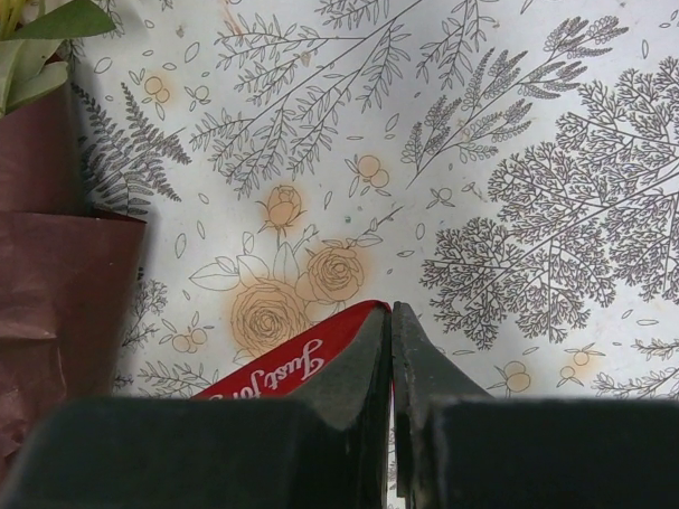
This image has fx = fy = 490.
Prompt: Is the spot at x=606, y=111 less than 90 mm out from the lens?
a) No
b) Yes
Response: a

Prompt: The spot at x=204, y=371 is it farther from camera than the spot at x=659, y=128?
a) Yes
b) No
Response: a

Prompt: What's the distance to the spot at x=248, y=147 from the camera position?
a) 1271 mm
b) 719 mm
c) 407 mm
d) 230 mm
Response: d

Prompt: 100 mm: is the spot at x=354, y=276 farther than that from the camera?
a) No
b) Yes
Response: b

